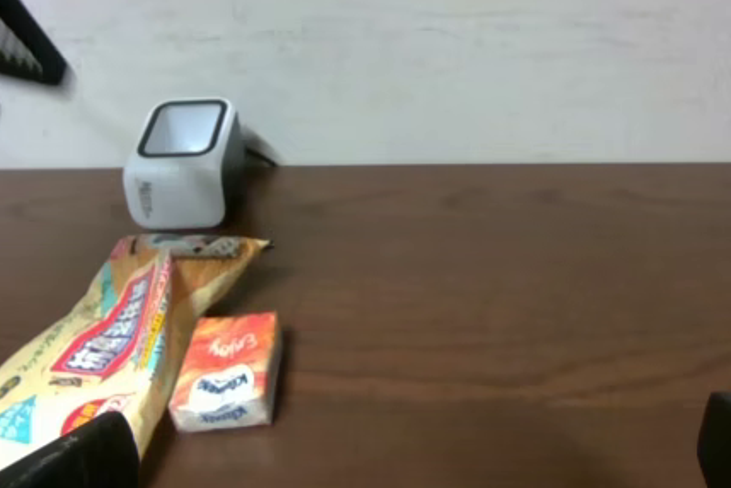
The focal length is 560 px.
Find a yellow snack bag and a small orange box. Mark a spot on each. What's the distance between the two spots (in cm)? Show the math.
Yellow snack bag: pixel (97, 366), depth ≈ 30.1 cm
Small orange box: pixel (224, 398), depth ≈ 28.9 cm
Gap across the image ≈ 7.5 cm
Depth gap = 30.1 - 28.9 = 1.2 cm
Distance = √(gap across the image² + depth gap²) = √(7.5² + 1.2²) = 7.6 cm
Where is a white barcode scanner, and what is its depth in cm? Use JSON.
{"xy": [184, 162], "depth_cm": 47.6}
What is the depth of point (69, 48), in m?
0.571
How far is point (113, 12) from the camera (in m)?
0.550
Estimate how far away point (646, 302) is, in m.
0.385
